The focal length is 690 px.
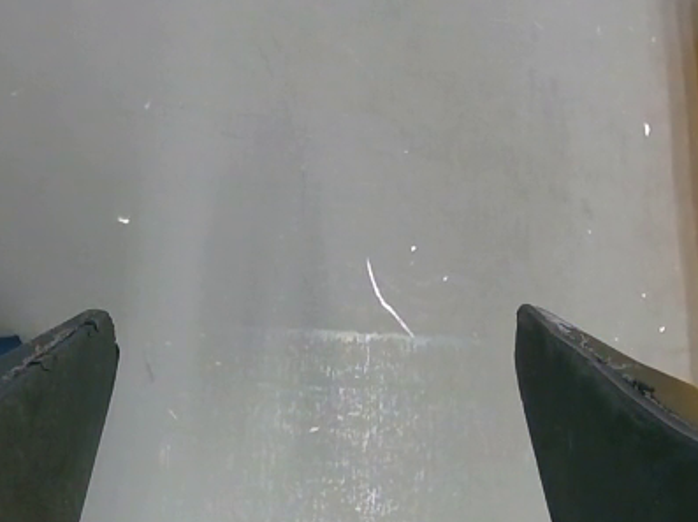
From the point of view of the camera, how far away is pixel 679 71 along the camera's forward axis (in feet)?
1.272

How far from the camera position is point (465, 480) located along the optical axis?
323 millimetres

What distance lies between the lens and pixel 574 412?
0.117m

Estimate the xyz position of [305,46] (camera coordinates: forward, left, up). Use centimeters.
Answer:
(30.8, 2.0, 9.7)

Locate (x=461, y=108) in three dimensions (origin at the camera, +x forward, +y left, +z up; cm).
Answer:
(33.6, -5.4, 7.5)

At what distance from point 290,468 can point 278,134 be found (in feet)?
0.473

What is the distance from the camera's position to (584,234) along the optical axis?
1.172 ft

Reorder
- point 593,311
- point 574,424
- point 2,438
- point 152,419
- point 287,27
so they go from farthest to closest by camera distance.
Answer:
point 593,311
point 287,27
point 152,419
point 574,424
point 2,438

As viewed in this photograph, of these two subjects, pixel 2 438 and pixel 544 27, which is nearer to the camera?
pixel 2 438

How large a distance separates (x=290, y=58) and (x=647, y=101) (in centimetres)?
20.2

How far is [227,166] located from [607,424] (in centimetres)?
21.9

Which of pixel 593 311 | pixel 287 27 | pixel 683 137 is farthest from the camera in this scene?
pixel 683 137

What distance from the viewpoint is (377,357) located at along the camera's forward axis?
0.311m

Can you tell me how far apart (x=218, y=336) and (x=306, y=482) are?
2.89 inches

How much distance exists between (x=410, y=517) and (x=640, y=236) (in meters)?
0.189

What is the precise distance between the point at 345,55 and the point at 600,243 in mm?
163

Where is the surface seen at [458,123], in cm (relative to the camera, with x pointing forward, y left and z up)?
(33.4, -5.2, 6.7)

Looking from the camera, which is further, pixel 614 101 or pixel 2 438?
pixel 614 101

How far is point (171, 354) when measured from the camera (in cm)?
27.9

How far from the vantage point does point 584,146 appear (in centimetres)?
36.1

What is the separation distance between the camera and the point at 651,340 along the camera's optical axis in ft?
1.206

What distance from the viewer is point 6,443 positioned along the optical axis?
9.7cm

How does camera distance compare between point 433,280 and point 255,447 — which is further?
point 433,280
